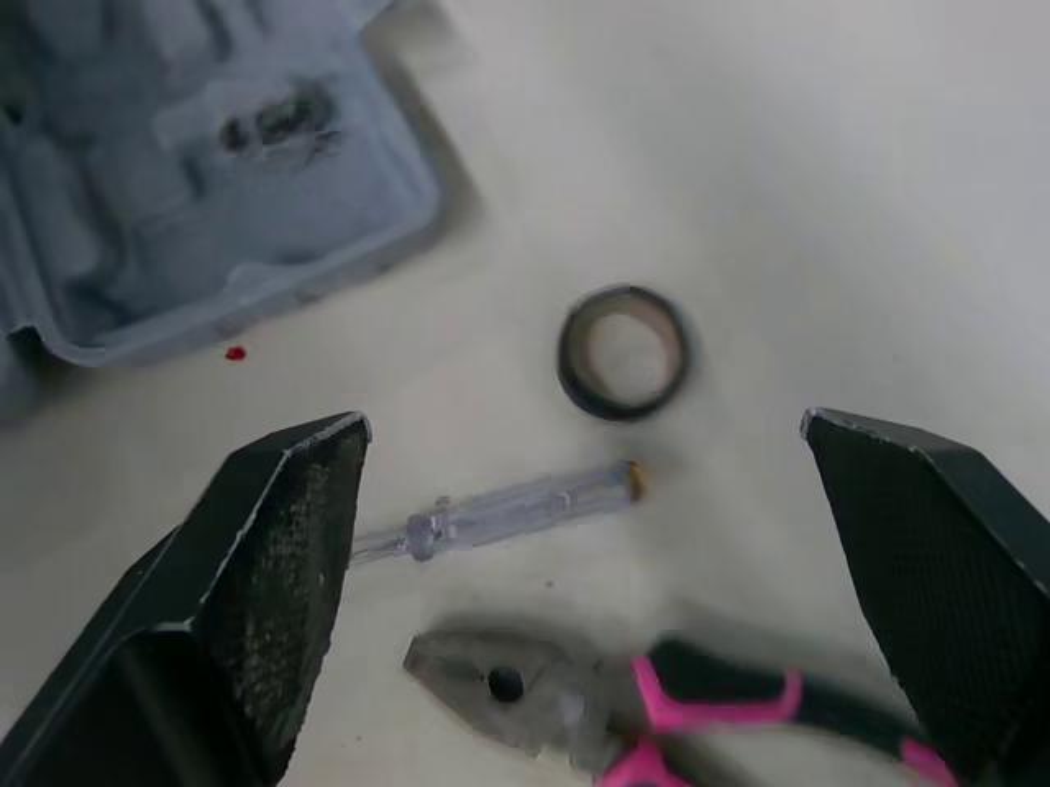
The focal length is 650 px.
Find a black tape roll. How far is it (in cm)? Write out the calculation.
Position in the image: (588, 392)
Edges: (558, 353), (689, 353)
Size in the image = 689 - 558 = 131 px
Physical size ≈ 4.3 cm
Distance from the camera = focal length × physical size / size in the image = 650 × 4.3 / 131 = 21.3 cm
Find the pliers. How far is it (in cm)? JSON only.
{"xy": [512, 684], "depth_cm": 17.1}
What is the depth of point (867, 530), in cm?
8.5
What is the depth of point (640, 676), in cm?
16.5
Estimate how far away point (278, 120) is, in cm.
22.7
